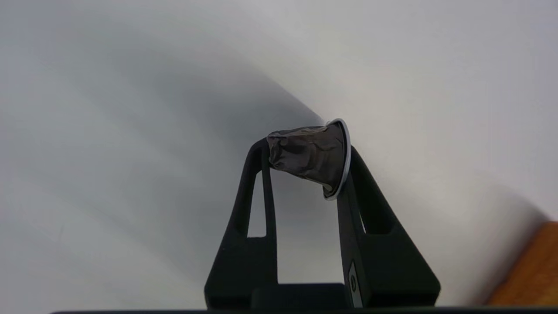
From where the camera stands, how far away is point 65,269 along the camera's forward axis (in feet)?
0.469

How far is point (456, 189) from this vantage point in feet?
0.497

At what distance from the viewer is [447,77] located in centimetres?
13.9

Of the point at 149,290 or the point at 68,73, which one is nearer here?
the point at 68,73

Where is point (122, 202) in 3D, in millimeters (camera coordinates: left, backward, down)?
(80, -139, 20)

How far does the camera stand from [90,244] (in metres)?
0.141

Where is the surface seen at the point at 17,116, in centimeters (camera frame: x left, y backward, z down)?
(12.1, -12.7, -2.0)

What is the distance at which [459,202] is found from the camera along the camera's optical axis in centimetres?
15.3

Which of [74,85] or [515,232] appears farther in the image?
[515,232]

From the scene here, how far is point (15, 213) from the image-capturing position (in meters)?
0.135

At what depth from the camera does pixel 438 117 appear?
0.469 feet

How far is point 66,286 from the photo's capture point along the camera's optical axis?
0.145 metres

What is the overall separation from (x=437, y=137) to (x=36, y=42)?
19.3cm

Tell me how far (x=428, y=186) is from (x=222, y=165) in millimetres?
109

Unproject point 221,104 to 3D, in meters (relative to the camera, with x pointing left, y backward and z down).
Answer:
(0.029, -0.133, -0.027)

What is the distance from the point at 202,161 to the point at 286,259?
68 mm

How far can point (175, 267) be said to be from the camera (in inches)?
5.80

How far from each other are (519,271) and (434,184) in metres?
0.066

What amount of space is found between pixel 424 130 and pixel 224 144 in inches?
3.99

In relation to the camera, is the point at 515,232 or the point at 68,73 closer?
the point at 68,73

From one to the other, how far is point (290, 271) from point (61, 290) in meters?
0.119
